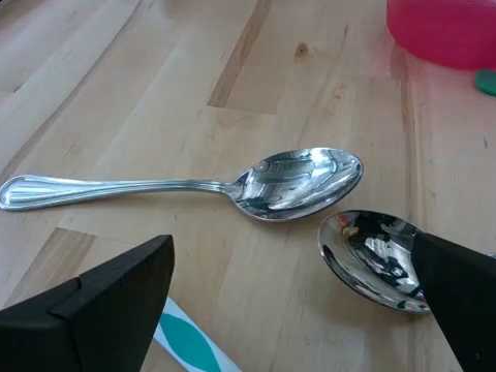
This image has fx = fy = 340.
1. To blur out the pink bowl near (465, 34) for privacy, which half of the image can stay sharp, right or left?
left
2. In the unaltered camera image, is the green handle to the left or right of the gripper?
right
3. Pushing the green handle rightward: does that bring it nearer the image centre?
no
